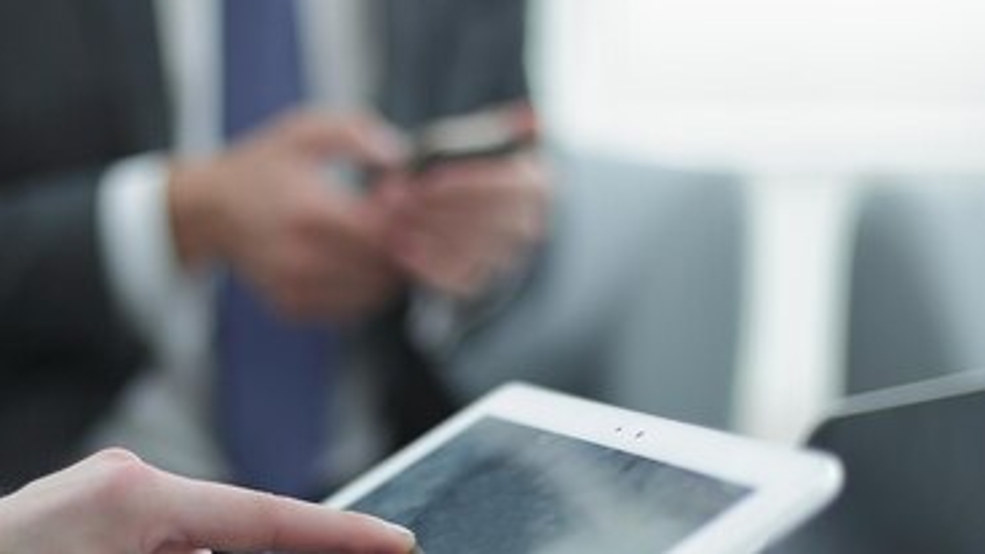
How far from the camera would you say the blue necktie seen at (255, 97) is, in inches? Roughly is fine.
69 inches
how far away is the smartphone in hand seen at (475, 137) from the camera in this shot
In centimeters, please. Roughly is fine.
169 centimeters
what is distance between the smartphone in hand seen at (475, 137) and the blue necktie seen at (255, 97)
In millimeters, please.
151 millimeters
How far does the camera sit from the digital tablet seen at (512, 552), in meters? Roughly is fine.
1.03 meters
